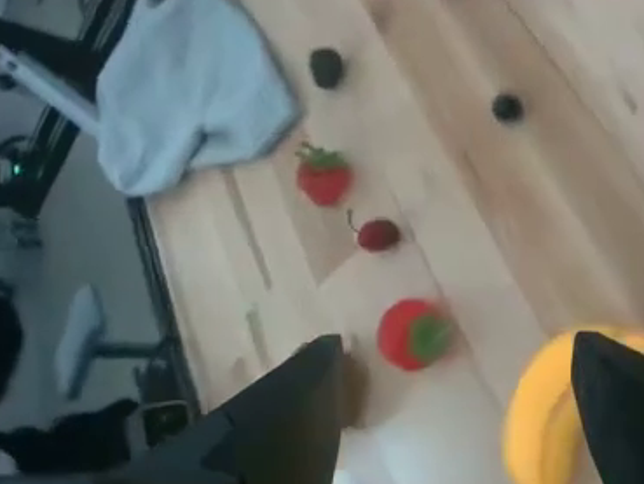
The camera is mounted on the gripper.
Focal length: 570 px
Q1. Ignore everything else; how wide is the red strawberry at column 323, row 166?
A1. 1.4 in

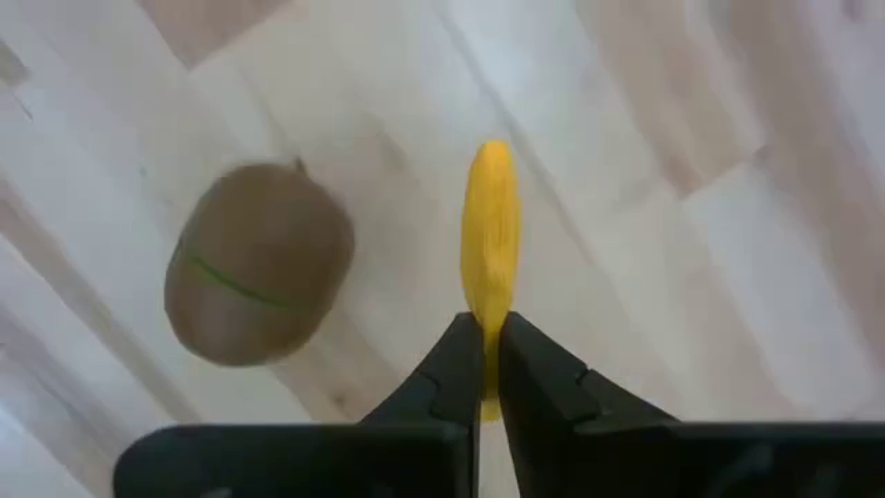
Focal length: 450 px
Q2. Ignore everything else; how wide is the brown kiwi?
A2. 1.8 in

